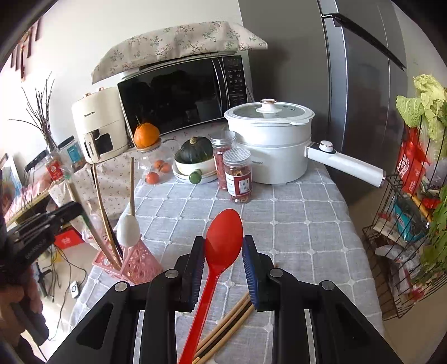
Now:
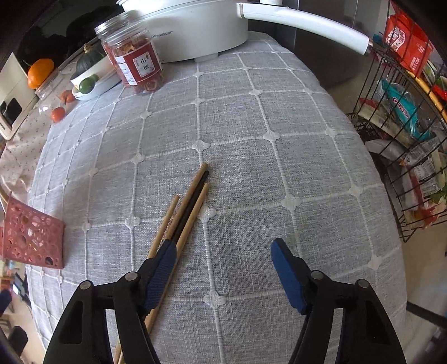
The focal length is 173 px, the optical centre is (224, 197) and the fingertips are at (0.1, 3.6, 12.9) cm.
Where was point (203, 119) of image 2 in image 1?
[276, 236]
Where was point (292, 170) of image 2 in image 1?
[318, 271]
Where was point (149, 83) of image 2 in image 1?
[243, 197]
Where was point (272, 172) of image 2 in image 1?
[308, 271]
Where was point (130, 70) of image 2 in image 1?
[234, 187]
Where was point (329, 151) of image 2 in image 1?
[341, 260]
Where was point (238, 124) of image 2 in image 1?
[295, 242]
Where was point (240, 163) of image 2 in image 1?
[293, 265]
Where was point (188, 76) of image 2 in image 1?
[268, 199]
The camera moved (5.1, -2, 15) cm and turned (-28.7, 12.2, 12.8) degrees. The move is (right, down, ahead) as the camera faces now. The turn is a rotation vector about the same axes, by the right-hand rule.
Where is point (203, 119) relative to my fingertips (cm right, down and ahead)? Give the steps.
Same point in image 1: (276, 236)
Lens distortion: too large to triangulate
Depth by eye ≈ 17.6 cm
Right of the camera ≈ -2.4 cm
Down from the camera ≈ -8.6 cm
From the fingertips = (right, down, depth) - fingertips = (-2.4, -8.6, 17.6) - (0.1, 3.6, 12.9) = (-2.5, -12.2, 4.7) cm
Would the fingertips close on that exact spot? no
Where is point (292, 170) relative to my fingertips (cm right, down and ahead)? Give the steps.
Same point in image 1: (318, 271)
Lens distortion: too large to triangulate
Depth by eye ≈ 14.5 cm
Right of the camera ≈ 6.0 cm
Down from the camera ≈ -2.4 cm
From the fingertips = (right, down, depth) - fingertips = (6.0, -2.4, 14.5) - (0.1, 3.6, 12.9) = (5.9, -6.0, 1.6) cm
Would the fingertips close on that exact spot? no
